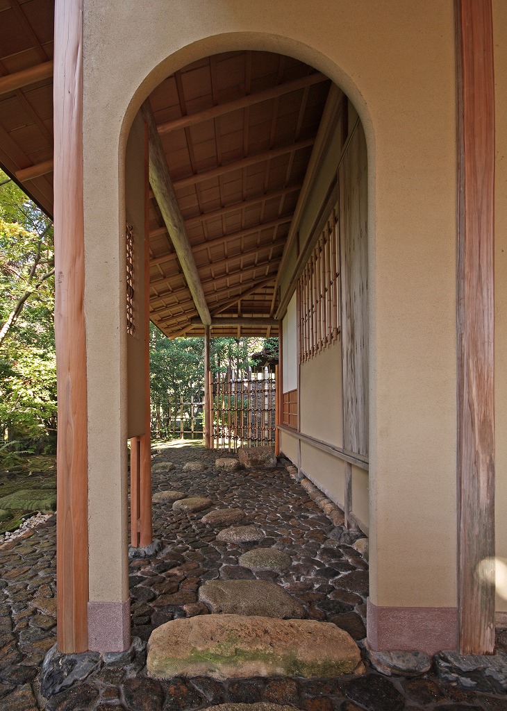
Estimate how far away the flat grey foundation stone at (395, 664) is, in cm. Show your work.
Edge pixels: (370, 662), (431, 664)
Actual size ≈ 29.5 cm
Size in the image = √((431 - 370)² + (664 - 662)²) = 61 px
Focal length ≈ 430 px
Depth = focal length × actual size / size in the image = 430 × 29.5 / 61 = 208.0 cm
